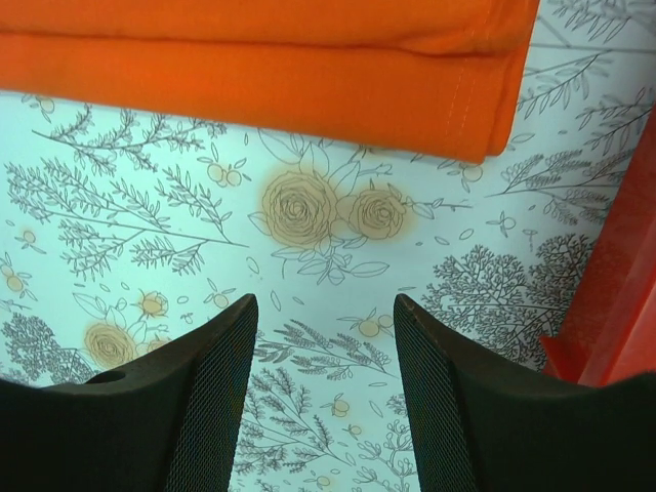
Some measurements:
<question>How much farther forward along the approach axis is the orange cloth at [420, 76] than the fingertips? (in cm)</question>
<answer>Something like 8.1cm.</answer>
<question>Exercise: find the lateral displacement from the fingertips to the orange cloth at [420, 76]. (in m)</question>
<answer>Roughly 0.039m to the right for the orange cloth at [420, 76].</answer>
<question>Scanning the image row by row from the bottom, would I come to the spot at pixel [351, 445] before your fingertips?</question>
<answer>Yes.</answer>
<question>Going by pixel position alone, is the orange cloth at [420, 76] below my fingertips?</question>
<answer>No.</answer>
